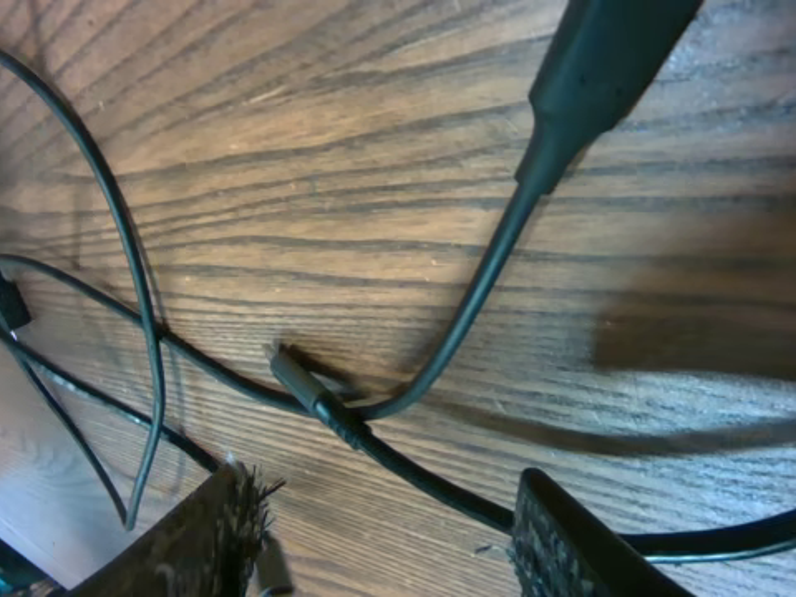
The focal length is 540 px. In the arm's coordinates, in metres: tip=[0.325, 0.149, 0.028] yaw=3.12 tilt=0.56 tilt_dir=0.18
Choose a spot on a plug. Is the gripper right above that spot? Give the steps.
Plug: at (617, 35)
Going straight down, the gripper lands at: (482, 375)
Gap right in the image ≈ 0.016 m
Gap up in the image ≈ 0.072 m
Image right, in the arm's axes = (cos(yaw), sin(yaw)) = (cos(3.12), sin(3.12)) = (-1.000, 0.022)
Image up, in the arm's axes = (-sin(yaw), cos(yaw)) = (-0.022, -1.000)
Move = gap right × image right + gap up × image up = 0.016 × (-1.000, 0.022) + 0.072 × (-0.022, -1.000) = (-0.018, -0.072) m
Goal = tip + move = (0.325, 0.149) + (-0.018, -0.072) = (0.307, 0.077) m
Length of the move = √((-0.018)² + (-0.072)²) = 0.074 m
Lined up (within 0.02 m)? 0.074 ≥ 0.02, so no
